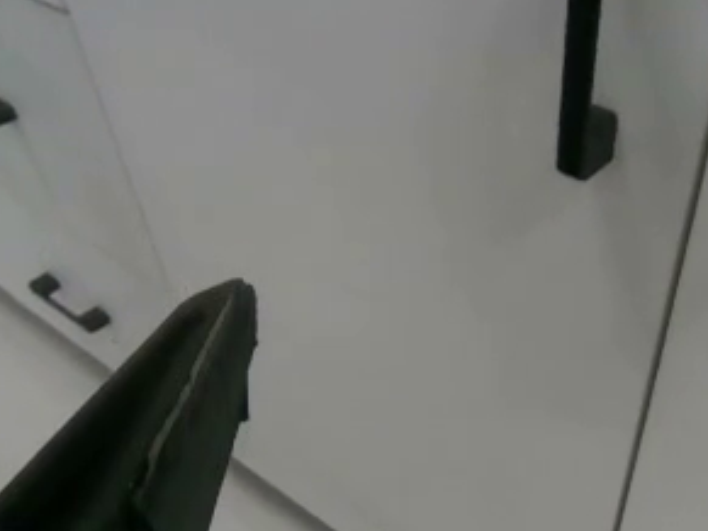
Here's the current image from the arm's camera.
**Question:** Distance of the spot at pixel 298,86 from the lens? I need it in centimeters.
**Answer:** Estimated at 40.4 cm.

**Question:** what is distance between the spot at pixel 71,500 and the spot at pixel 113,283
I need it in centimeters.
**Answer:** 68.4 cm

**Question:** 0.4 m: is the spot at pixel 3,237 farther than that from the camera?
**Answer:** yes

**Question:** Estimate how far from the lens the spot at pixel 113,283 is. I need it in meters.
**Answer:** Somewhere near 0.747 m.

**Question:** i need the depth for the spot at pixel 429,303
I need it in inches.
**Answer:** Depth: 16.8 in.

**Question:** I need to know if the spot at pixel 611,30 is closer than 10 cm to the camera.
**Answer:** no

